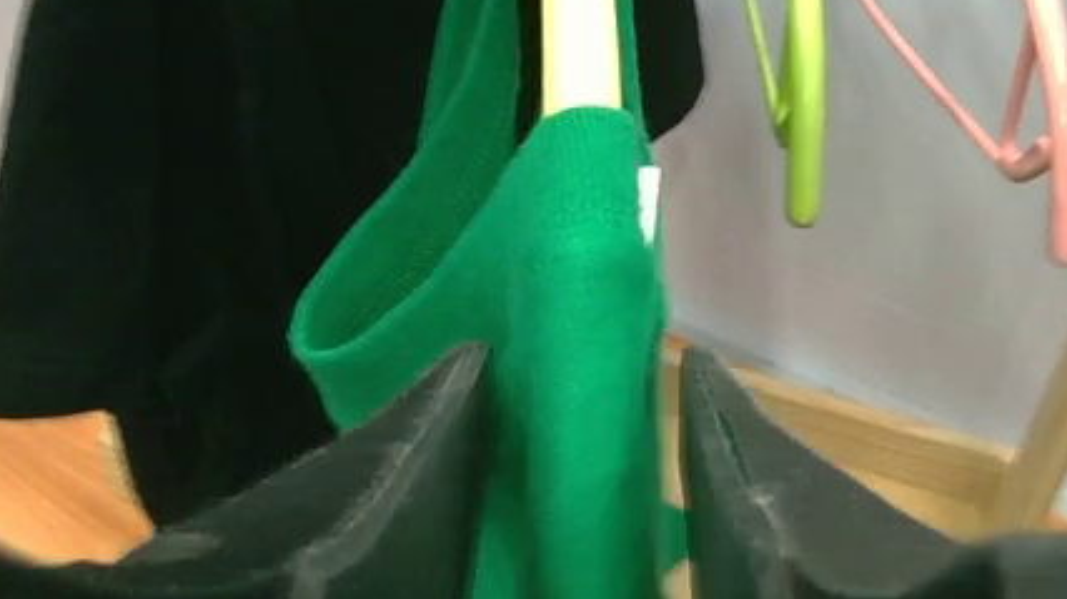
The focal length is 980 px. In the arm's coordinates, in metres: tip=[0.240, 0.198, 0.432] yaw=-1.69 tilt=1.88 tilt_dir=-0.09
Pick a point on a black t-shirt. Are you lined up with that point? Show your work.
Black t-shirt: pixel (229, 23)
Going straight down, the gripper lands at: (584, 369)
Error right in the image: about -0.138 m
Error up in the image: about 0.236 m
Image right, in the arm's axes = (cos(yaw), sin(yaw)) = (cos(-1.69), sin(-1.69)) = (-0.119, -0.993)
Image up, in the arm's axes = (-sin(yaw), cos(yaw)) = (0.993, -0.119)
Move = error right * image right + error up * image up = -0.138 * (-0.119, -0.993) + 0.236 * (0.993, -0.119) = (0.251, 0.109) m
Target = tip + move = (0.240, 0.198) + (0.251, 0.109) = (0.491, 0.307) m
Distance to move = sqrt(0.251^2 + 0.109^2) = 0.274 m
Lined up (within 0.02 m)? 0.274 >= 0.02, so no
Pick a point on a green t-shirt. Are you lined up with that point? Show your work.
Green t-shirt: pixel (514, 246)
Going straight down, the gripper lands at: (584, 369)
Error right in the image: about -0.011 m
Error up in the image: about 0.003 m
Image right, in the arm's axes = (cos(yaw), sin(yaw)) = (cos(-1.69), sin(-1.69)) = (-0.119, -0.993)
Image up, in the arm's axes = (-sin(yaw), cos(yaw)) = (0.993, -0.119)
Move = error right * image right + error up * image up = -0.011 * (-0.119, -0.993) + 0.003 * (0.993, -0.119) = (0.004, 0.011) m
Target = tip + move = (0.240, 0.198) + (0.004, 0.011) = (0.244, 0.209) m
Distance to move = sqrt(0.004^2 + 0.011^2) = 0.012 m
Lined up (within 0.02 m)? 0.012 < 0.02, so yes
